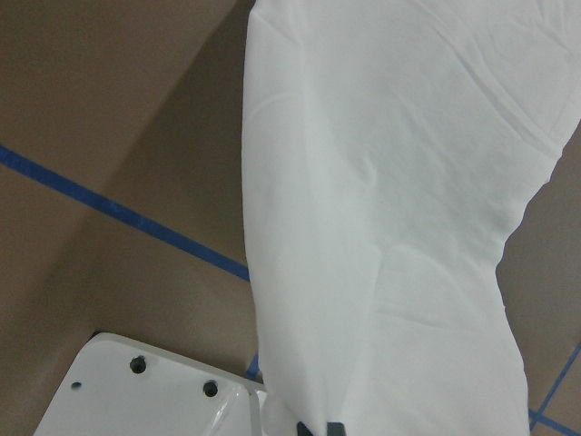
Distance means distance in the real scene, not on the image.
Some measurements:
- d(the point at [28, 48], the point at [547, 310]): 20.8 in
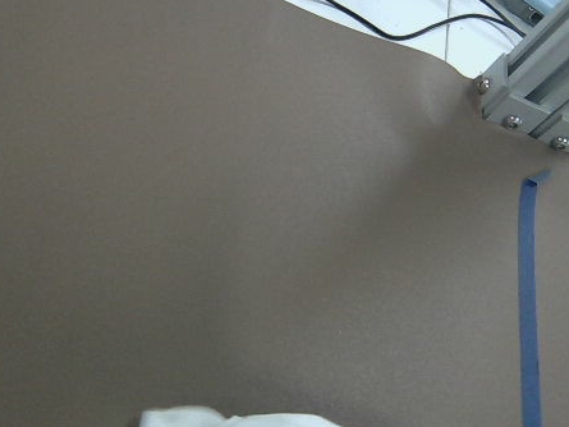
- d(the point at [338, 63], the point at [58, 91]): 5.7 in
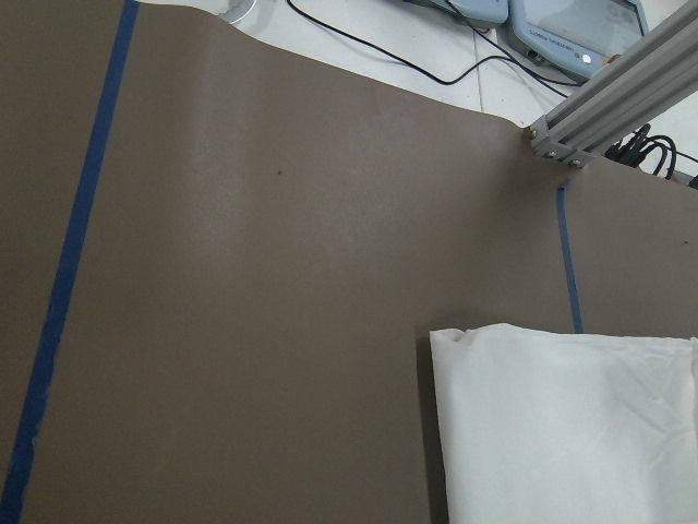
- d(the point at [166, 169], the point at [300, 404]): 7.0 in
